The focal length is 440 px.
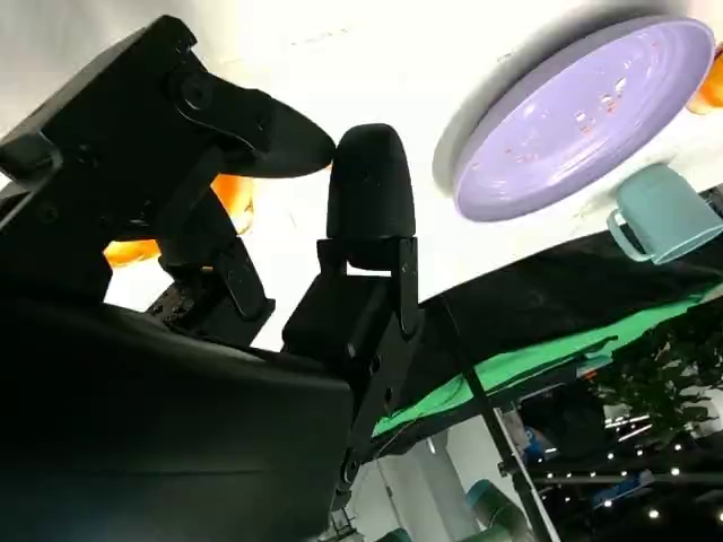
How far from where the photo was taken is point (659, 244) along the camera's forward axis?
0.480 meters

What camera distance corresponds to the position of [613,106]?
35.2 cm

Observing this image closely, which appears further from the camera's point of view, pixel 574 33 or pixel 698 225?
pixel 698 225

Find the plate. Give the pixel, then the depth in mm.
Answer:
(576, 113), 345 mm

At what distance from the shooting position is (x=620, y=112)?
360mm

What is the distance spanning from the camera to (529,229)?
0.507 m

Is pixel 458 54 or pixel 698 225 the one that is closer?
pixel 458 54

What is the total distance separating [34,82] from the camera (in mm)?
188

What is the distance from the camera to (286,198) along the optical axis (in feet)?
1.006

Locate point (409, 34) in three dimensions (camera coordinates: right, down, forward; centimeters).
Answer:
(2.5, -12.3, 22.8)

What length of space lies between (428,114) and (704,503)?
7.768ft

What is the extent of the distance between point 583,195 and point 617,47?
21.9 cm

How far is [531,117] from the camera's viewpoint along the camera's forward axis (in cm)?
32.6

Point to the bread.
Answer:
(232, 192)

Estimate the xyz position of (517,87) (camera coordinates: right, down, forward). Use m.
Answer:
(0.096, -0.111, 0.268)

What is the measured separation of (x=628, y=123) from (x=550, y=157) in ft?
0.221

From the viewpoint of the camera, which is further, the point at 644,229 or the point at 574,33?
the point at 644,229

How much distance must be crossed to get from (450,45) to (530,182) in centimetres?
19.9

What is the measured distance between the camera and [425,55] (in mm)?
243
